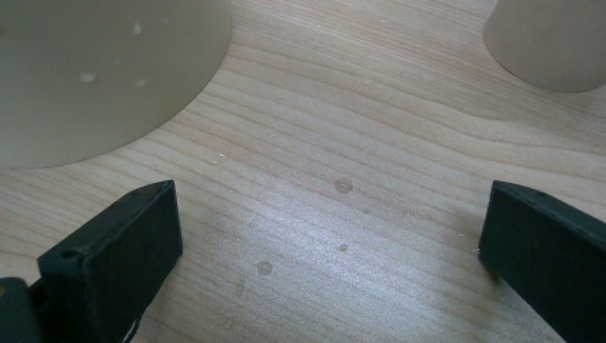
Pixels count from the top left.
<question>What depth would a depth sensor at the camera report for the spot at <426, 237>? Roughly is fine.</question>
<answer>98 millimeters</answer>
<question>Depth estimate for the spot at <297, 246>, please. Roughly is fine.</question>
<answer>97 millimeters</answer>
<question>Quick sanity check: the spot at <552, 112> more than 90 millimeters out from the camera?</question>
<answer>yes</answer>
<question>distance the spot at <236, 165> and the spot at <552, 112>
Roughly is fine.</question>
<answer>122 millimeters</answer>
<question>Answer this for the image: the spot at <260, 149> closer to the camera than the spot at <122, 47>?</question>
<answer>no</answer>
